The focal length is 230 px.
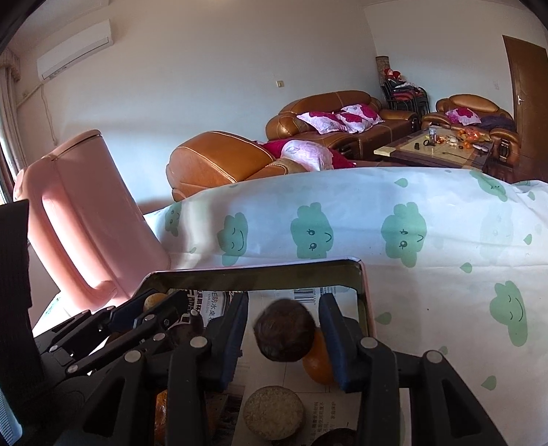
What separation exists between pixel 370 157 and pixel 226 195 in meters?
2.202

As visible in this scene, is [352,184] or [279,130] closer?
[352,184]

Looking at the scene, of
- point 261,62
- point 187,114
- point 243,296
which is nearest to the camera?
point 243,296

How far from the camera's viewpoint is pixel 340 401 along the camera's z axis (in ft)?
0.343

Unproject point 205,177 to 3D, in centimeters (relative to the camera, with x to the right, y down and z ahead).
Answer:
(-37.3, -25.2, 118.7)

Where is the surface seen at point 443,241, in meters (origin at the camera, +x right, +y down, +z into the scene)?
(0.159, 0.014, 0.169)

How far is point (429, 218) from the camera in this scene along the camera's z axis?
0.571 feet

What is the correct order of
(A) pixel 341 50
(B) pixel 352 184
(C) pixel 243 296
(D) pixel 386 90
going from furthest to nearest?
1. (D) pixel 386 90
2. (A) pixel 341 50
3. (B) pixel 352 184
4. (C) pixel 243 296

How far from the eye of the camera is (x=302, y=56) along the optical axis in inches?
95.60

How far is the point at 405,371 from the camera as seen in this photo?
0.057m

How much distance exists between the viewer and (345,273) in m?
0.161

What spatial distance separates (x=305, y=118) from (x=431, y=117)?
1.966 m

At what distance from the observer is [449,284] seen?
0.149 metres

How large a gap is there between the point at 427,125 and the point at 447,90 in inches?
44.72

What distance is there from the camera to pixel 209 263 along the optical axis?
268mm

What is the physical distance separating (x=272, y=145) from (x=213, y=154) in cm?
41.8

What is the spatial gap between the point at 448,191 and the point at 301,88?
2.970m

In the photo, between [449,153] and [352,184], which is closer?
[352,184]

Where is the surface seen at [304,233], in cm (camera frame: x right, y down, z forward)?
(3.1, 1.1, 23.4)

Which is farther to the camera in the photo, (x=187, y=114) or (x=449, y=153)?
(x=187, y=114)

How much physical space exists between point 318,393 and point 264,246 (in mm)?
166

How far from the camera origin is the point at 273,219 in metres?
0.246

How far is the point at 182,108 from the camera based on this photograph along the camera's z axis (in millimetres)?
1926
